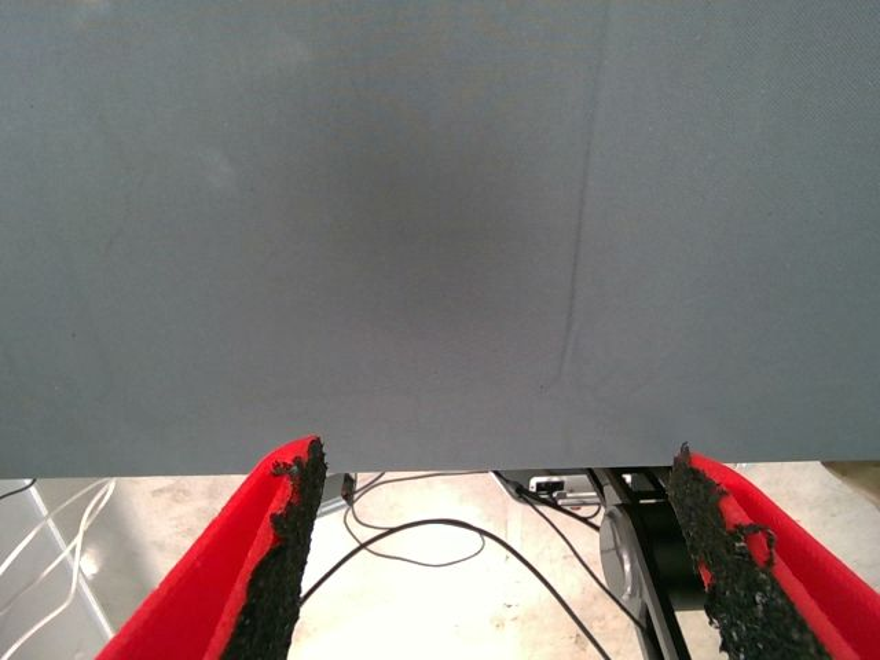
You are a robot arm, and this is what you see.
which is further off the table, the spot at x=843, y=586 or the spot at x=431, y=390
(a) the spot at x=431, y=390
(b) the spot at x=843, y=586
b
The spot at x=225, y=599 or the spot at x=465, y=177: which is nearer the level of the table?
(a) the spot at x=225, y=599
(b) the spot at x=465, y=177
b
